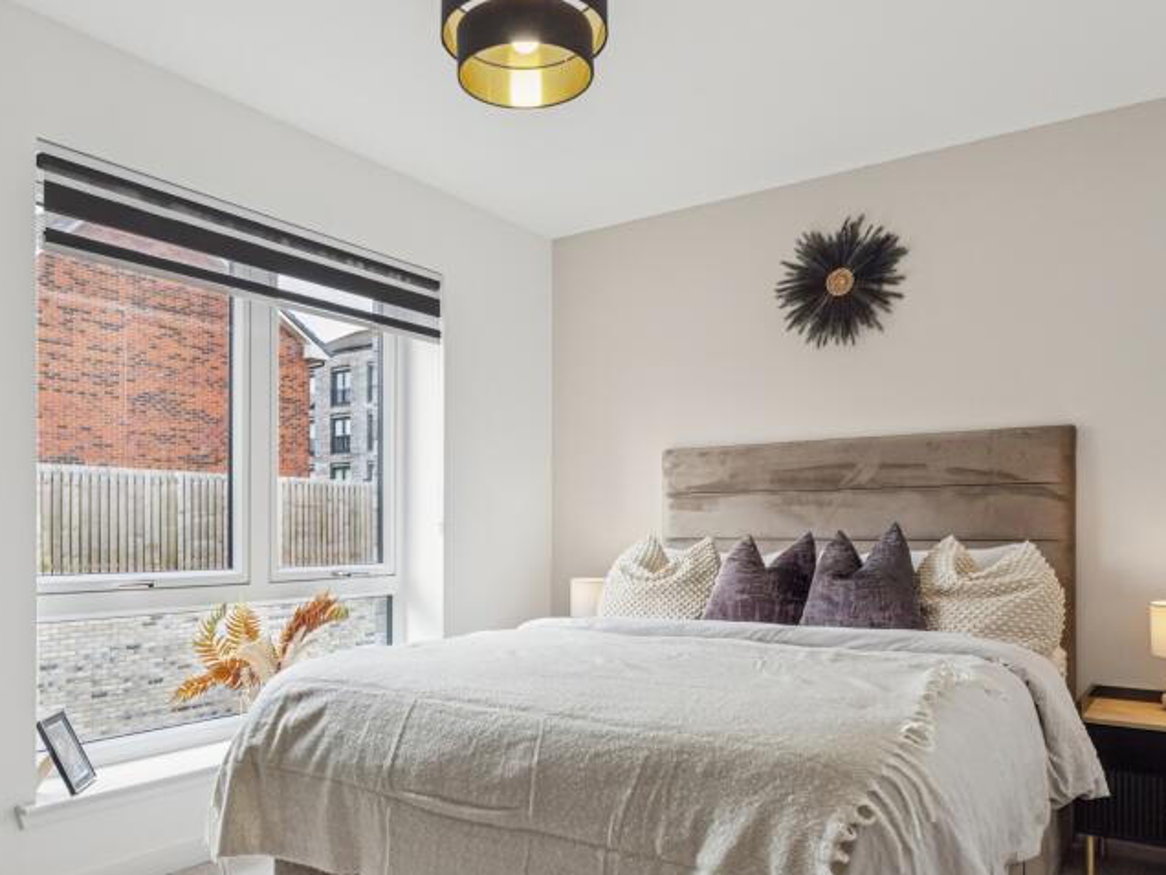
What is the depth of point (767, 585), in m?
2.896
